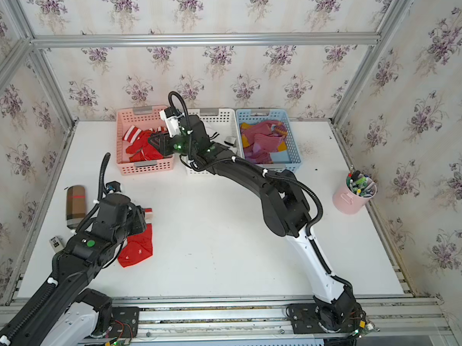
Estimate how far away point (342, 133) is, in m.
1.237
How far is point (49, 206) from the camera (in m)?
0.958
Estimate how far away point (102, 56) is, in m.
1.033
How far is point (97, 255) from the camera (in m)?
0.546
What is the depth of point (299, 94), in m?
1.178
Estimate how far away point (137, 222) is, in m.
0.717
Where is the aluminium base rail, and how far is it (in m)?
(195, 317), 0.756 m
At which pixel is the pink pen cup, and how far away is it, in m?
(351, 197), 0.877 m
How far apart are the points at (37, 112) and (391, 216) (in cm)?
129.0
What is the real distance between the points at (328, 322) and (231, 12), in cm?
92.4
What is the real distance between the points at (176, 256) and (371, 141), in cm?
82.5
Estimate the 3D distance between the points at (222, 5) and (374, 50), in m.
0.554
